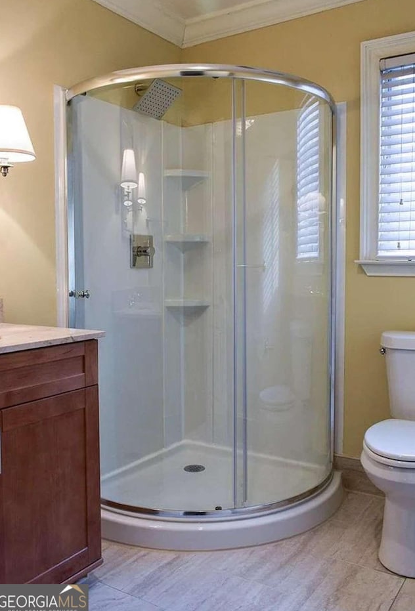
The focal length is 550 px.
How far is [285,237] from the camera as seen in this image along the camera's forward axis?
2470 millimetres

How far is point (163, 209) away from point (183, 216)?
110 millimetres

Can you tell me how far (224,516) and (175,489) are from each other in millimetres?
329

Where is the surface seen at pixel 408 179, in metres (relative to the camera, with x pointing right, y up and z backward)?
(0.91, 0.57, -2.49)

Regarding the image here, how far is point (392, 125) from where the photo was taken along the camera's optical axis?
2.51 meters

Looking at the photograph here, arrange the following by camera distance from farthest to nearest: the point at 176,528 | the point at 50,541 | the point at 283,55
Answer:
the point at 283,55 > the point at 176,528 > the point at 50,541

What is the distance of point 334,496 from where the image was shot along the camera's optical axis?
243 cm

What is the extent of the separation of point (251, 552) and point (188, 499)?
35 cm

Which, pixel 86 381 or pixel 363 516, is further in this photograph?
pixel 363 516

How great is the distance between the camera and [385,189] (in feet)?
8.36

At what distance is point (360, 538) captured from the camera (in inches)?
87.1

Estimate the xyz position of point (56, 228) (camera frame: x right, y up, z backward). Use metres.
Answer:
(-0.63, 0.33, -2.31)

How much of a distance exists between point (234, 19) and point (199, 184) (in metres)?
0.99

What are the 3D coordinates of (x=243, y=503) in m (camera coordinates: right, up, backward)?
(0.15, -0.80, -2.23)

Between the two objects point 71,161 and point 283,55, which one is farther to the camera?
point 283,55

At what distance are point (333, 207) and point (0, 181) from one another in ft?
4.88

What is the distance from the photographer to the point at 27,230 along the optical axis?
2.20 meters

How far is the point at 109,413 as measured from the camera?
2517 mm

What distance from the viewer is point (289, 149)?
246cm

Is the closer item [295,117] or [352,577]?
[352,577]

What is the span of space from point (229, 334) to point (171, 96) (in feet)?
3.63

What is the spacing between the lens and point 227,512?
217cm

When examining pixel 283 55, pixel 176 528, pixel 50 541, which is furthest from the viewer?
pixel 283 55
